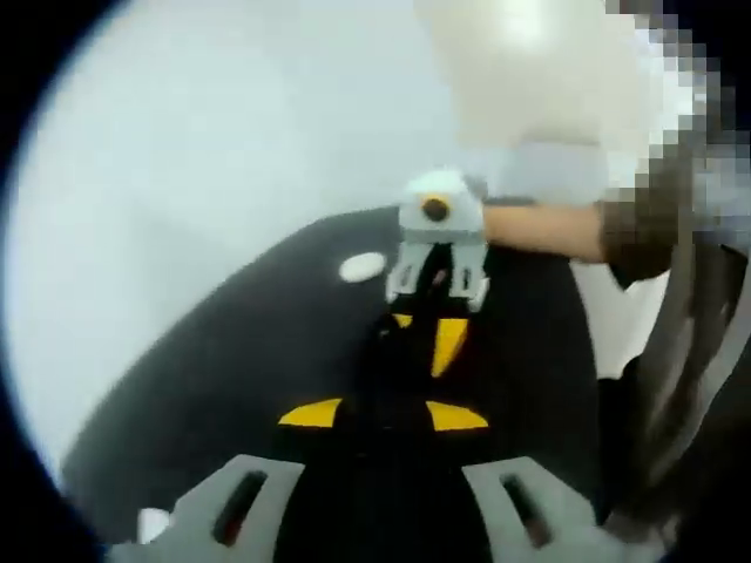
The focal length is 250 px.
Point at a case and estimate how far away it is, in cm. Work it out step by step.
Pixel: (362, 268)
Edge pixels: (339, 275), (387, 259)
Span in pixels = √((387 − 339)² + (275 − 259)²) = 51 px
Physical span ≈ 7.0 cm
Distance from the camera = focal length × physical span ÷ span in pixels = 250 × 7.0 ÷ 51 = 34.3 cm
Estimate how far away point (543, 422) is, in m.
0.119
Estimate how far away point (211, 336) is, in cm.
31.7
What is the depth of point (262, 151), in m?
0.583
